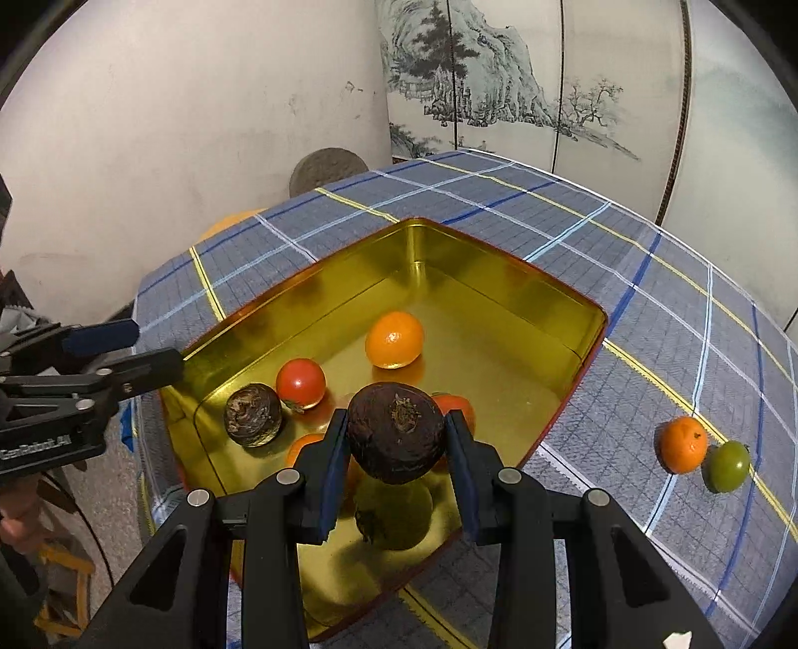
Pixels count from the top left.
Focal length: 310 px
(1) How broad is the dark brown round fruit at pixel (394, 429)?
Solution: 0.035 m
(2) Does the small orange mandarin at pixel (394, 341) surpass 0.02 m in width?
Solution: yes
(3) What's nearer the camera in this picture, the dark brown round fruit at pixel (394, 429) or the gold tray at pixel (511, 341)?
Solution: the dark brown round fruit
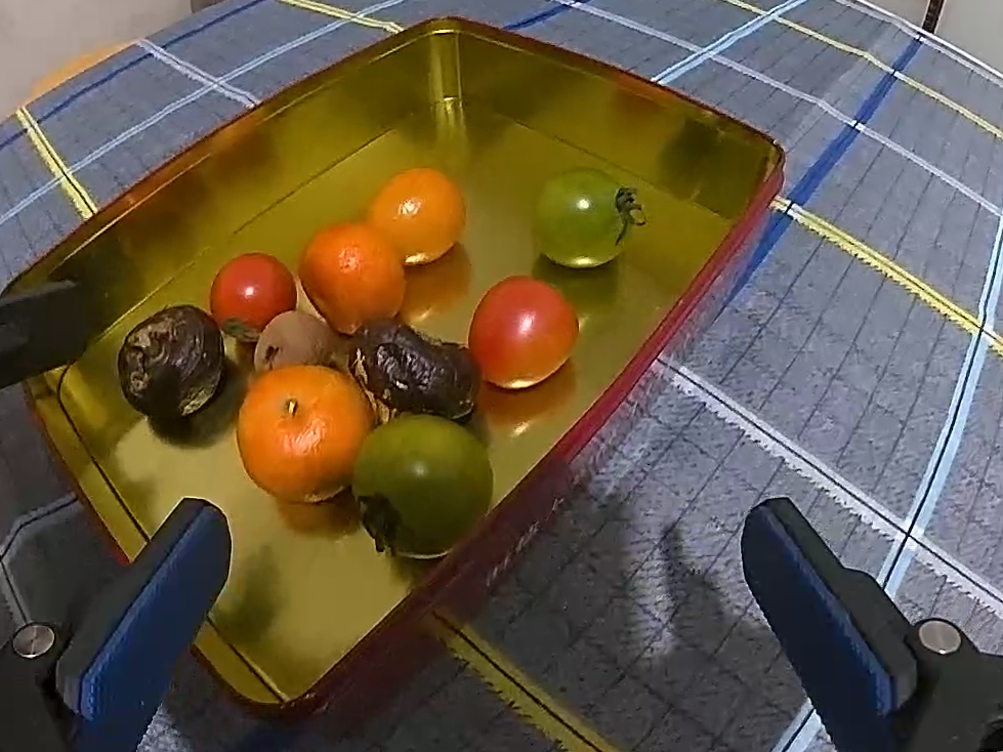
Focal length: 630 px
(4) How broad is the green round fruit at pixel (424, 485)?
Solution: 0.035 m
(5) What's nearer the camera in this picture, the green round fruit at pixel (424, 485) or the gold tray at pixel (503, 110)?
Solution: the green round fruit
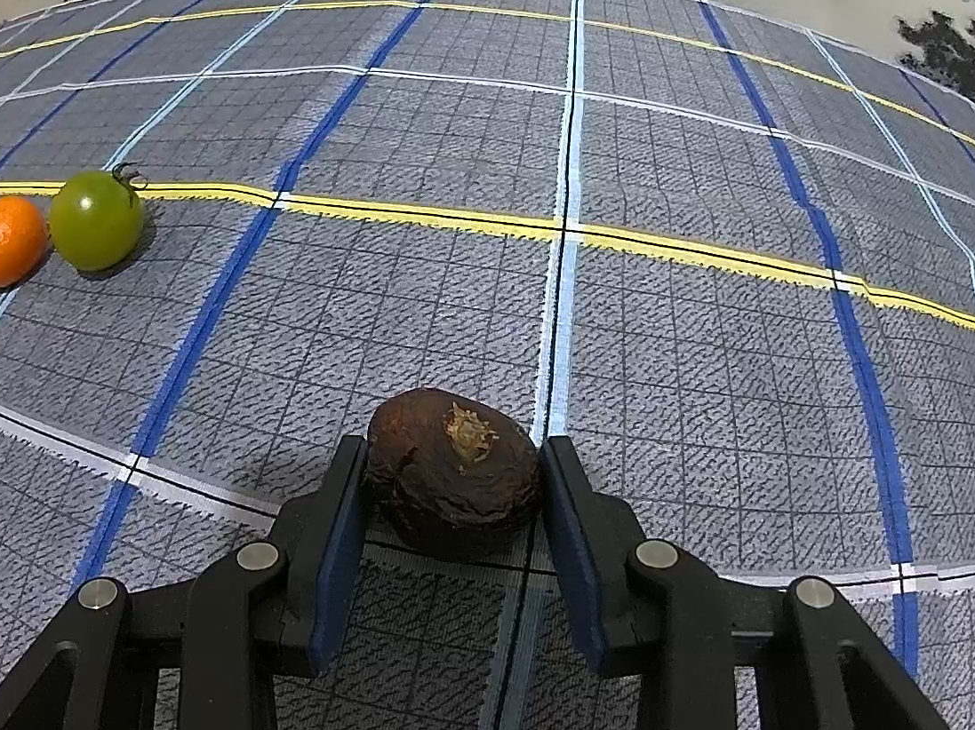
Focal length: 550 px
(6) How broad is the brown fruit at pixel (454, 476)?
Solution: 0.035 m
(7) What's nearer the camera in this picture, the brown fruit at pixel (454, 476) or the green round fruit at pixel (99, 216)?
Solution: the brown fruit
